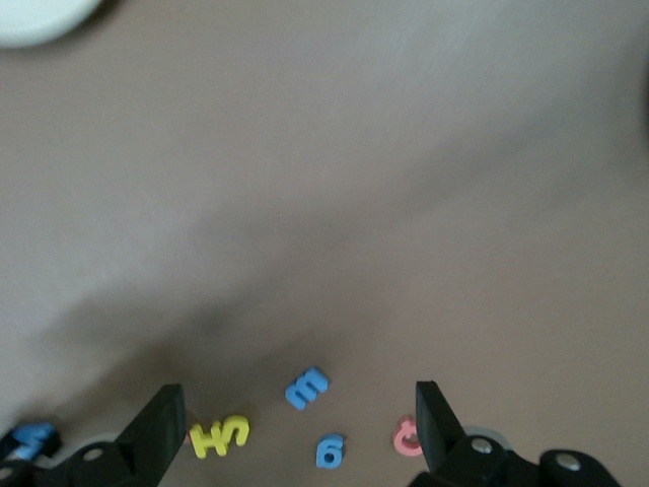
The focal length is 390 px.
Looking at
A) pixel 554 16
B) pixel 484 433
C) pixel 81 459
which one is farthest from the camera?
pixel 484 433

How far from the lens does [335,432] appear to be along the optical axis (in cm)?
36.5

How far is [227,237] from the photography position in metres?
0.319

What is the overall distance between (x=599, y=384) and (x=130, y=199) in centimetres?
43.2

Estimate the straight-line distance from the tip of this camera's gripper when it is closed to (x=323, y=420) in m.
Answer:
0.223

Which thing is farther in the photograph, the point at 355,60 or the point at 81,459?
the point at 355,60

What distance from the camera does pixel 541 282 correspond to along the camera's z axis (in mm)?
321

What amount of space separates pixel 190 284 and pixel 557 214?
30.3cm

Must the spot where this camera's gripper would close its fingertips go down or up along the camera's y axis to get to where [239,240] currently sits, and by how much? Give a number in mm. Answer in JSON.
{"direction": "up", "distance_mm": 63}

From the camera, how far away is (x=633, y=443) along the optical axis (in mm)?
361

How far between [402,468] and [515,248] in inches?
9.20

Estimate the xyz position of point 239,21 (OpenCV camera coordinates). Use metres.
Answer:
(-0.062, -0.159, 0.277)

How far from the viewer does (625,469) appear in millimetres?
368

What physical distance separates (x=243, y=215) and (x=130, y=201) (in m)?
0.092

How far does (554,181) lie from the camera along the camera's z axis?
0.300 meters

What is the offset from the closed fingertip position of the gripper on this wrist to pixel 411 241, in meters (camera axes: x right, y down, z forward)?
(0.079, -0.062, 0.152)

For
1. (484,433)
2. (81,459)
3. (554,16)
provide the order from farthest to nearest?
(484,433) → (554,16) → (81,459)

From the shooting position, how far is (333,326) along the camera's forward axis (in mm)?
336

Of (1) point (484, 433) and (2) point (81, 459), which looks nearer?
(2) point (81, 459)

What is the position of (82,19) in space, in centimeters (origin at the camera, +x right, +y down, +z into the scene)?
(-17.5, -16.1, 27.8)

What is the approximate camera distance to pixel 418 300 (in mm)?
328

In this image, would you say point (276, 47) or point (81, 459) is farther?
point (276, 47)

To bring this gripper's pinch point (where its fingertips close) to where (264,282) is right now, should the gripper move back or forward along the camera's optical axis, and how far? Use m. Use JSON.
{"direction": "forward", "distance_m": 0.164}

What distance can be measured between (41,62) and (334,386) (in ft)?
1.135

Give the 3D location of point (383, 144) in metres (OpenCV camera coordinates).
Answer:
(0.043, -0.076, 0.296)

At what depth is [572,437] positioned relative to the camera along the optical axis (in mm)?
361

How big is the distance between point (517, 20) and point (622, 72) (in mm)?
85
